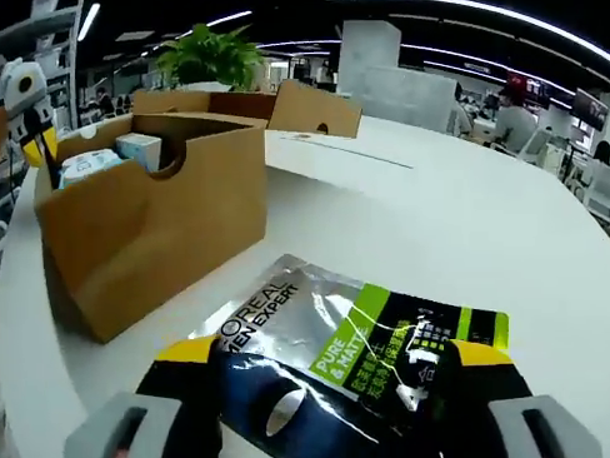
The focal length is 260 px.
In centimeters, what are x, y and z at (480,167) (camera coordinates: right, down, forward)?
(38.6, -13.7, 47.7)

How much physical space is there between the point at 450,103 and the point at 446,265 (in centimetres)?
98.9

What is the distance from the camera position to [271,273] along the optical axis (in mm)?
174

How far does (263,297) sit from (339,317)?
0.046m

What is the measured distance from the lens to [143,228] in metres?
0.119

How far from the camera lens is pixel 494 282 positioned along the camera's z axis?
0.168 metres

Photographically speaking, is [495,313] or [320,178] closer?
[495,313]

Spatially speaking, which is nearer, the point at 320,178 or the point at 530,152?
the point at 320,178

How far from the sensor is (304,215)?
0.248 m

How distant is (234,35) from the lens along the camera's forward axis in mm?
663

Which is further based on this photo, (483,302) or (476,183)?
(476,183)

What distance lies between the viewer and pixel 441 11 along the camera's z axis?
297.2cm

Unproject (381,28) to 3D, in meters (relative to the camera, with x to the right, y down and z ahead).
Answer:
(1.505, -4.168, 4.113)

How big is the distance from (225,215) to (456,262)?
183mm

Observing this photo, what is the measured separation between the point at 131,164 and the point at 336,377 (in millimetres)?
138

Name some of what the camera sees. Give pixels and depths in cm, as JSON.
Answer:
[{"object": "pouch", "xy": [366, 351], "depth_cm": 11.8}, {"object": "table", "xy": [454, 232], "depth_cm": 23.2}]

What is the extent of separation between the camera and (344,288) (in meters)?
0.158

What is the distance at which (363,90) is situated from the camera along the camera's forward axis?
1.073 metres
